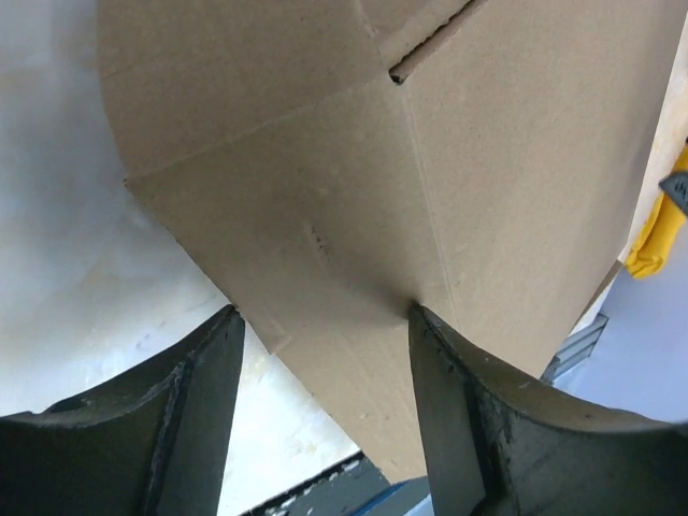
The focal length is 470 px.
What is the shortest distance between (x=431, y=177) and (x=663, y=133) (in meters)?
0.50

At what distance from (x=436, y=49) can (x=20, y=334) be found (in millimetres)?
137

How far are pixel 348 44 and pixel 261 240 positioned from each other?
0.190 feet

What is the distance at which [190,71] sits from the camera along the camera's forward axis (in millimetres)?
106

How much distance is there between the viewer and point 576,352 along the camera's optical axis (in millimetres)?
703

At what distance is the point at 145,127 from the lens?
108 millimetres

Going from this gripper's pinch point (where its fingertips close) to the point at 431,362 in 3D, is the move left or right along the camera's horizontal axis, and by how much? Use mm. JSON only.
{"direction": "right", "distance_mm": 28}

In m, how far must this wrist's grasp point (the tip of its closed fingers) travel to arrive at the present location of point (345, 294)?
0.01

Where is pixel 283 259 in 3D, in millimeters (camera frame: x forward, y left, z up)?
(142, 19, 0)

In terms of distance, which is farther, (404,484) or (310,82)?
(404,484)

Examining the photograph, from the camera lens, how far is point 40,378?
133 millimetres

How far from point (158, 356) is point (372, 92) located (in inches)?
3.23

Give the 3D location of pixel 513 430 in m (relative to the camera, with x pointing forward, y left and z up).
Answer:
(0.067, -0.024, -0.025)

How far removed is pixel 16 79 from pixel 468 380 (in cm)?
11.6

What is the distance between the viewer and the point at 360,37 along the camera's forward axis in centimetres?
10.9

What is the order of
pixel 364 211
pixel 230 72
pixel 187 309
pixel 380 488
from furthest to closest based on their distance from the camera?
pixel 380 488 → pixel 187 309 → pixel 364 211 → pixel 230 72

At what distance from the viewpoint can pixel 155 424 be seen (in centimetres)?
7.3

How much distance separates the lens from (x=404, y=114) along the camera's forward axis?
127 mm

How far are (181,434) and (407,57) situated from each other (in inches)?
4.11

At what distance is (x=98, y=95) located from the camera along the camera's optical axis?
113mm

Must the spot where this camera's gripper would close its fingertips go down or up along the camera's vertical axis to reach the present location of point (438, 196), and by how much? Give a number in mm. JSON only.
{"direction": "up", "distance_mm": 39}

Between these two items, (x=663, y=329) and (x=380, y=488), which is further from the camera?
(x=663, y=329)

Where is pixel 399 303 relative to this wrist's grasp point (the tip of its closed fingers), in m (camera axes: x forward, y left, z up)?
(0.012, -0.025, 0.004)

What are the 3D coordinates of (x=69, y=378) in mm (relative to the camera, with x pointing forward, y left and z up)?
(140, 86, -38)

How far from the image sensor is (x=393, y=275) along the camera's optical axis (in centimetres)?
15.4

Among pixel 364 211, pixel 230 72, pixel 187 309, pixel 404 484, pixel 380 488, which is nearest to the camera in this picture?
pixel 230 72

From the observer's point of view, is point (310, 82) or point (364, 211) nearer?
point (310, 82)
